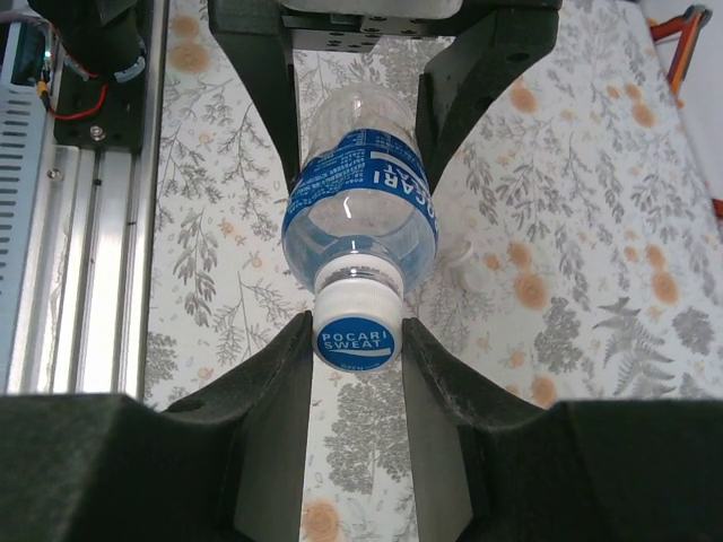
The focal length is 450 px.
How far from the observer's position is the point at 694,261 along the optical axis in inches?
22.39

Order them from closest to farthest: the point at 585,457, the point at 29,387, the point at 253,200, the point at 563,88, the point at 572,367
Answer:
1. the point at 585,457
2. the point at 29,387
3. the point at 253,200
4. the point at 572,367
5. the point at 563,88

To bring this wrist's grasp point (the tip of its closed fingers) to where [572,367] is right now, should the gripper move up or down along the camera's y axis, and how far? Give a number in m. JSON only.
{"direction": "down", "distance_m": 0.085}

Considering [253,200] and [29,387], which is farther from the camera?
[253,200]

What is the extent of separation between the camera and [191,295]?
38.3 cm

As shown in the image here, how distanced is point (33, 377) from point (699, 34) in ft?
3.09

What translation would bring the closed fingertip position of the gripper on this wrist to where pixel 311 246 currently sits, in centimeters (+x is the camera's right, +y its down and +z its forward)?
(-1.8, -2.8, 1.8)

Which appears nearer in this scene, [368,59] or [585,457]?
[585,457]

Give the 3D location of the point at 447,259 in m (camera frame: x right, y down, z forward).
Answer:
(0.088, -0.011, 0.466)

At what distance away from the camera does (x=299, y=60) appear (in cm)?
49.6

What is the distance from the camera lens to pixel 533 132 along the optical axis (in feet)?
1.84

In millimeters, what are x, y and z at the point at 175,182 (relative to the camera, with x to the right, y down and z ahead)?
(-175, -81, 411)

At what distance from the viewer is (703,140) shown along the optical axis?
663 mm

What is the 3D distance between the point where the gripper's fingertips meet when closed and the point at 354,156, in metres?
0.07

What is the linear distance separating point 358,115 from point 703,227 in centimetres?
60.6

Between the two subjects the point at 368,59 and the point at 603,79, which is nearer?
the point at 368,59

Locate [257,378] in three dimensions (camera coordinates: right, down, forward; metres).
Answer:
(-0.021, 0.022, 0.089)

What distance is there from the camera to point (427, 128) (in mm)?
218

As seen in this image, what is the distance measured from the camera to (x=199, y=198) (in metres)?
0.41

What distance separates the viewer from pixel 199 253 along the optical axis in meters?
0.40

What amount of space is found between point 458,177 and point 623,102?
324 mm

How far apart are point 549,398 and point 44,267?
476 millimetres

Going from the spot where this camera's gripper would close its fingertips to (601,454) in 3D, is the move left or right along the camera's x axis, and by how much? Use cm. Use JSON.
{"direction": "right", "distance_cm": 2.0}

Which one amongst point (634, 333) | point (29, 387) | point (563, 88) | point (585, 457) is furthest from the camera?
point (563, 88)

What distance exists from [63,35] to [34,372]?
271 millimetres

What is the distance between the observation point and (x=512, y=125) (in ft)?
1.82

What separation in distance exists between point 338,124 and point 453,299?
0.956 feet
